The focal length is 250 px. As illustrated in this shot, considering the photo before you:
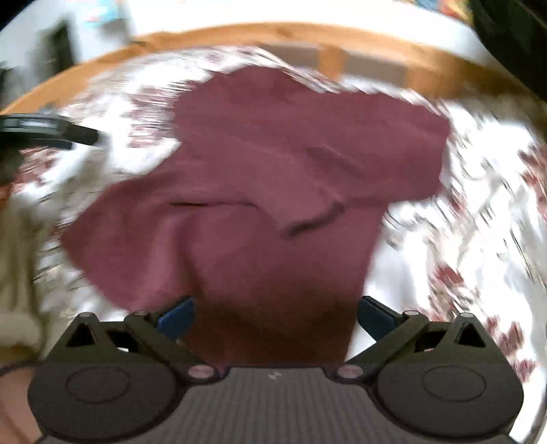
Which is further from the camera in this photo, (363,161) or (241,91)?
(241,91)

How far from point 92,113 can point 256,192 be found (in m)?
0.384

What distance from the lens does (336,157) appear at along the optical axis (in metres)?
0.274

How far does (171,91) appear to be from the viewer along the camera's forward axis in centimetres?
40.5

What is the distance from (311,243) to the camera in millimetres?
235

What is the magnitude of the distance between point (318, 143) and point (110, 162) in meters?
0.332

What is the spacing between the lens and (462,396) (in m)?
0.038

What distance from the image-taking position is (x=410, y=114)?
29.3cm

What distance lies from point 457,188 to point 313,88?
28.7 cm

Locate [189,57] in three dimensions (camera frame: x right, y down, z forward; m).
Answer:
(-0.185, -0.384, 0.422)

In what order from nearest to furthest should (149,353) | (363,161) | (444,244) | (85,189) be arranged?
(149,353) → (444,244) → (363,161) → (85,189)

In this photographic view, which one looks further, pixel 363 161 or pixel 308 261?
pixel 363 161

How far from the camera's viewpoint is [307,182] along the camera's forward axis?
0.265 metres

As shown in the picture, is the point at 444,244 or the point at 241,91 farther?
the point at 241,91

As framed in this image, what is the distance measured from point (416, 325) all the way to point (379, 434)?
53 millimetres

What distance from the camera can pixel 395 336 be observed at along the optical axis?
0.073 m

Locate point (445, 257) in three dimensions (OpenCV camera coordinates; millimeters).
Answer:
(170, 21, 213)

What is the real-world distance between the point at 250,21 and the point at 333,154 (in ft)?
1.411

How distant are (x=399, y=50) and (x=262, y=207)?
44.0cm

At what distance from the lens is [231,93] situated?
1.259ft

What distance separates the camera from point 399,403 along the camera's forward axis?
0.043m

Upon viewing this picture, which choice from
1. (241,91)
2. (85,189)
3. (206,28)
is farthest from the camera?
(206,28)

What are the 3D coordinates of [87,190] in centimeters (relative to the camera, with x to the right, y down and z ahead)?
(-29.6, -7.1, 31.1)
